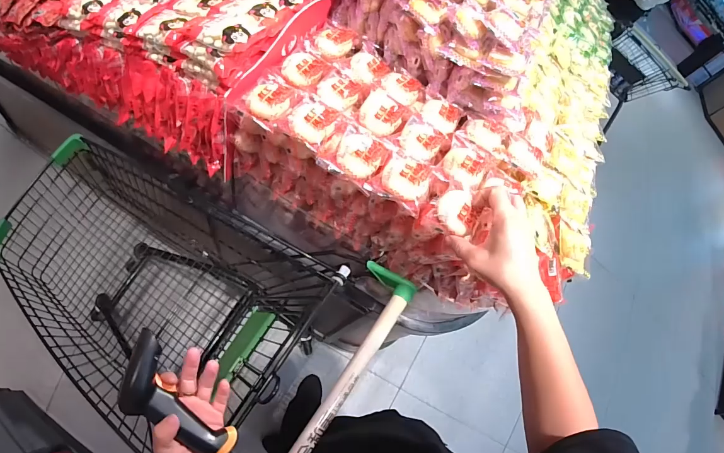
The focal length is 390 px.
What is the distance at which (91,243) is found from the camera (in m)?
0.88

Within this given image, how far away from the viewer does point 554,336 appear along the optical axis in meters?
0.38

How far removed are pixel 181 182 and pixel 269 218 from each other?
0.874 ft

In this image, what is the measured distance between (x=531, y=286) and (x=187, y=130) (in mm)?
525

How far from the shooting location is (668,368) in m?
1.90

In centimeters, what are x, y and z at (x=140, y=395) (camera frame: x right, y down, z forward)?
(-24.3, 17.3, 34.2)

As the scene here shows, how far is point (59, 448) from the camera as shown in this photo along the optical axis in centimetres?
86.3

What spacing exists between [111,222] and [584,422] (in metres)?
1.14

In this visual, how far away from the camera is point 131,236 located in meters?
0.96

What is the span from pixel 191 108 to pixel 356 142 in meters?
0.25

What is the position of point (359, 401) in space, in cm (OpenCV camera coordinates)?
(-0.8, 64.9, 134.9)

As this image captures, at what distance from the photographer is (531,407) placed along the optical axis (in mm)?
396

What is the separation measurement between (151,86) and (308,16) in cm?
25.7

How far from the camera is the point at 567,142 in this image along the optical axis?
603mm

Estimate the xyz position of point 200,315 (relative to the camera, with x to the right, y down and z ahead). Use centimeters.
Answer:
(-44.2, 23.1, 97.2)

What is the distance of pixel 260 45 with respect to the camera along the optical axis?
47.5 cm

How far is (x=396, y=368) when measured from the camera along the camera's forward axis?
4.670 ft
